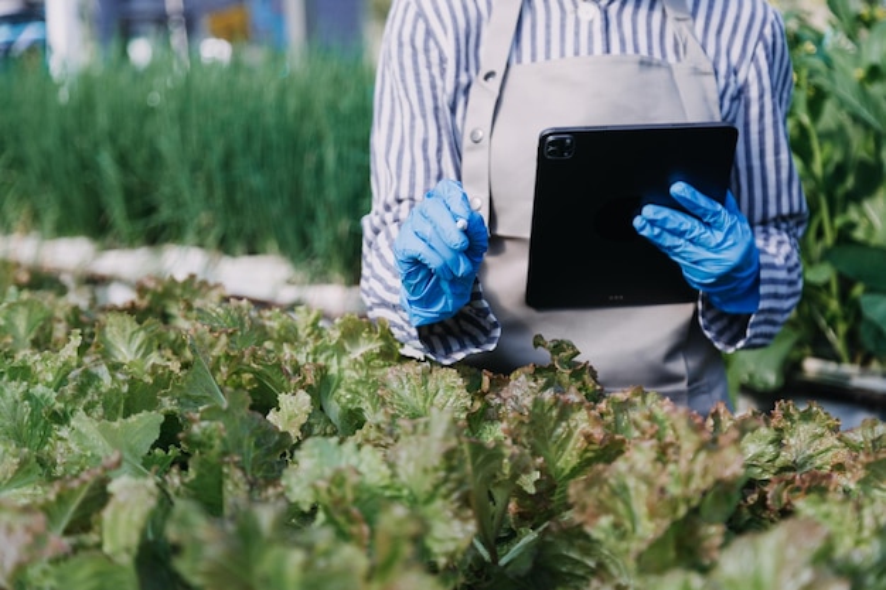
Estimate the distance from the camera to the blue latex glove at x=439, y=253. (Unit: cm) Round it. Answer: 149 cm
how far away is the black tablet at x=609, y=207 from the camera in this shot
(Unit: cm) Round it. Answer: 161 cm
how wide is the black tablet at x=609, y=207, more than 10 cm? Answer: yes
how far between the black tablet at x=609, y=207 and the blue latex glove at x=439, y=253
(Unit: cm) Round it. Answer: 20 cm
